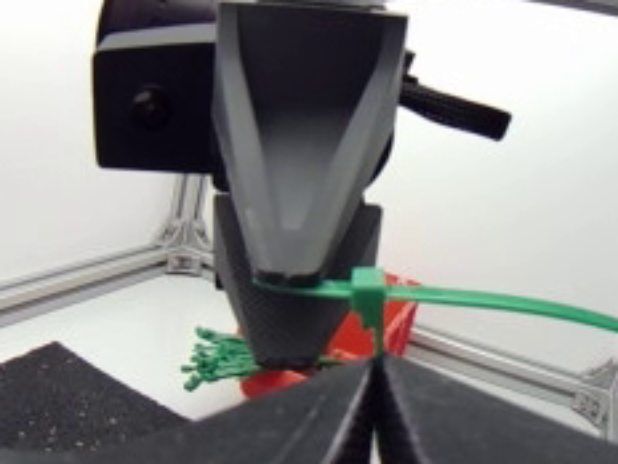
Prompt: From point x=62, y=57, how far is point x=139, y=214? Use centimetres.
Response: Around 29.6 centimetres

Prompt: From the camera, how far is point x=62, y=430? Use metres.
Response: Around 0.483 metres

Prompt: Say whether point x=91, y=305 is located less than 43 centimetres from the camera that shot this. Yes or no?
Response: No

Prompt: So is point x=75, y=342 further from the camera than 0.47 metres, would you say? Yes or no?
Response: Yes

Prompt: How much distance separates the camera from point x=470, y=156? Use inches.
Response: Around 30.9 inches

